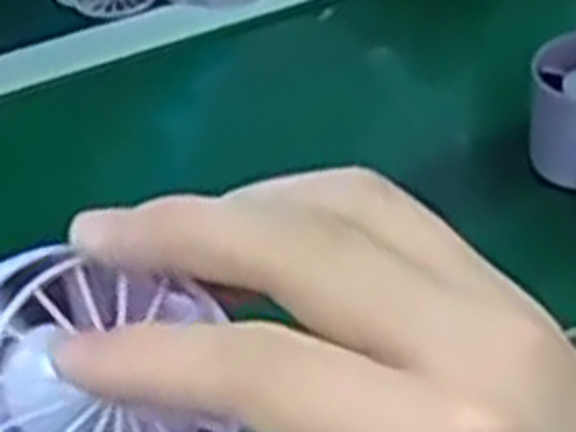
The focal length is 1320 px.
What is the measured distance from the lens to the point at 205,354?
0.785 ft

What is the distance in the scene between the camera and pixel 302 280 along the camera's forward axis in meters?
0.24

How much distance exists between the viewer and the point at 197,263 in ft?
0.83

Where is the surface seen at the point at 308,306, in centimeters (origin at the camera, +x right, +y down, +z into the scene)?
(0.4, 1.7, 24.5)

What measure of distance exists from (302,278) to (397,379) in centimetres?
2.7

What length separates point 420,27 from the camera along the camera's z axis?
0.91 m

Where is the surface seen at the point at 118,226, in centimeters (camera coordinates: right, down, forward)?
(-3.2, 0.2, 25.9)

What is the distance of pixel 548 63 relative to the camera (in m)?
0.64

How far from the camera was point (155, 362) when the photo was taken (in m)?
0.24

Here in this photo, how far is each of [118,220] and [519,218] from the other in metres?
0.73

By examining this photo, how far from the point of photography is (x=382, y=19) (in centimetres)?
89.9

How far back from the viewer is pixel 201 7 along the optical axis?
80.6 cm

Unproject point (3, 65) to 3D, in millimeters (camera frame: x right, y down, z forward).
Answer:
(-160, -84, 774)

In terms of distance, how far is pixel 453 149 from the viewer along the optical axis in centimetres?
95.2

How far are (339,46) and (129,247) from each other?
67.2cm
